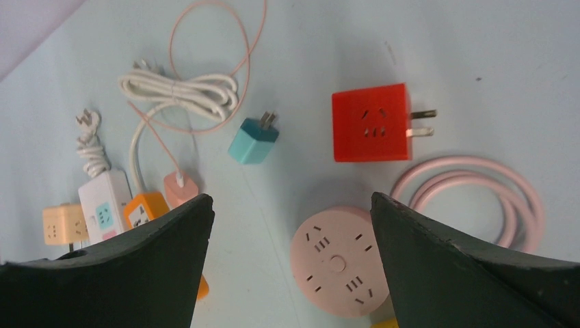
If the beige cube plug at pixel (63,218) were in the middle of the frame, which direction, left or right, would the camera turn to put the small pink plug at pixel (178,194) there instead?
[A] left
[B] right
[B] right
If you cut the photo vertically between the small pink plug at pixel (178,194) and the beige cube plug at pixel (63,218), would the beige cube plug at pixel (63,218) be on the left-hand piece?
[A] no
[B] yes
[B] yes
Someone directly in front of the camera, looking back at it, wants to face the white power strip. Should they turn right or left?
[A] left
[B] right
[B] right
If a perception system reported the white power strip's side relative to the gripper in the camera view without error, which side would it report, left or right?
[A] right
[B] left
[B] left
